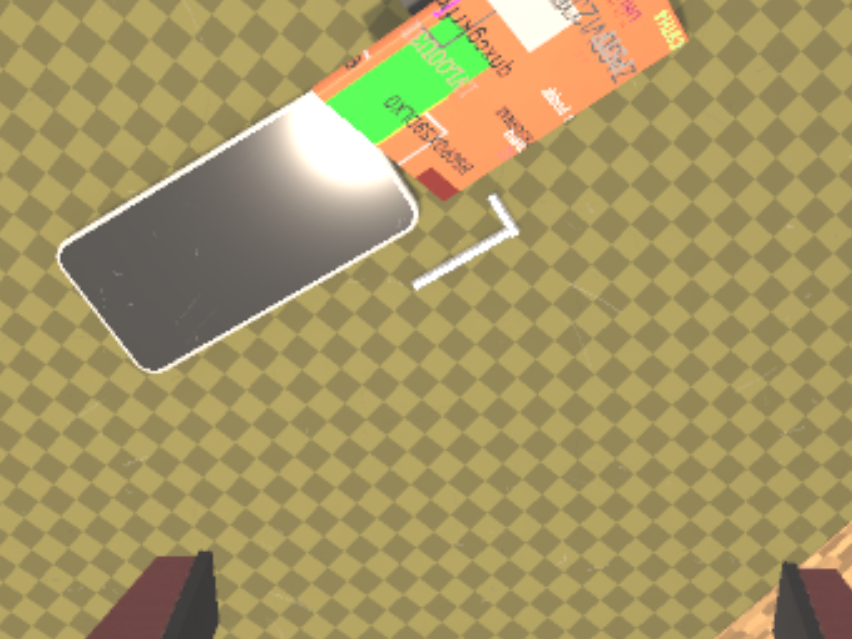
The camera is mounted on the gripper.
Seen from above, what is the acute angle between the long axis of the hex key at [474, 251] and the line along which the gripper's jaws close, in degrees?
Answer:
33°
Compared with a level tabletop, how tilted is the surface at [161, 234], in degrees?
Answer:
0°
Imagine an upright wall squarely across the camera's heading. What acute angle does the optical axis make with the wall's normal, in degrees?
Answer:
67°
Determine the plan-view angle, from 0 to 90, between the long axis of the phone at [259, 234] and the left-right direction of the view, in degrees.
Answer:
32°
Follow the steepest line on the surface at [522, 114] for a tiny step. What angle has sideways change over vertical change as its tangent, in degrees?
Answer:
47°
